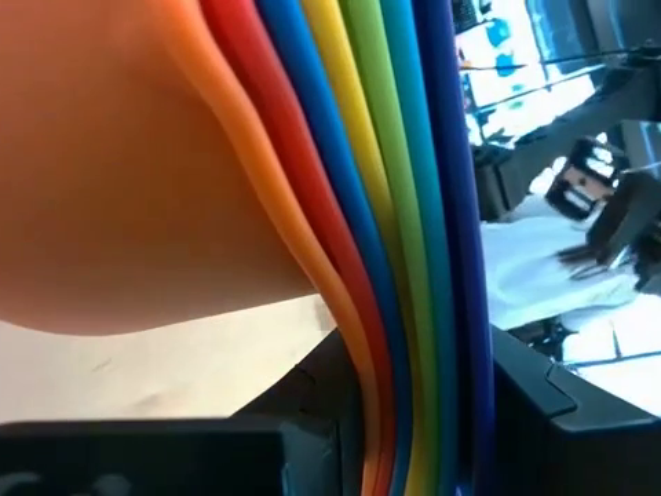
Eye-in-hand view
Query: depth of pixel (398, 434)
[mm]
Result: The depth is 79 mm.
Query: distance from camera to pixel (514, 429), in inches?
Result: The camera is 2.6 in from pixel (514, 429).
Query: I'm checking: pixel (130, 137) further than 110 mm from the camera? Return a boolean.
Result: false
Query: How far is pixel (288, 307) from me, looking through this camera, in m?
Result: Its depth is about 0.328 m.
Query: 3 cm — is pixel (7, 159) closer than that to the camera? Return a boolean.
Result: false
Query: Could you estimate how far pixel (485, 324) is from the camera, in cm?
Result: 6.9 cm from the camera.
